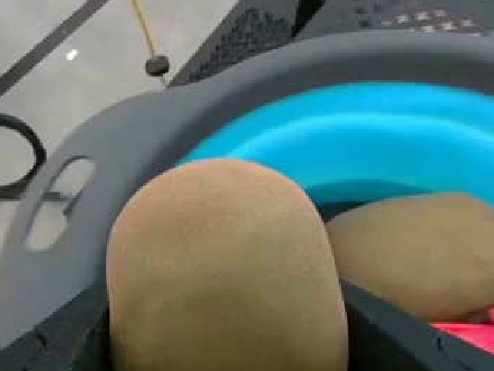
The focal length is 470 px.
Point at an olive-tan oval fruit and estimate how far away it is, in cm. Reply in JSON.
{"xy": [226, 301], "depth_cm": 7.5}
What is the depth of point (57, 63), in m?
1.652
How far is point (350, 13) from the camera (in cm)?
27.3
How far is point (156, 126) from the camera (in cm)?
14.6
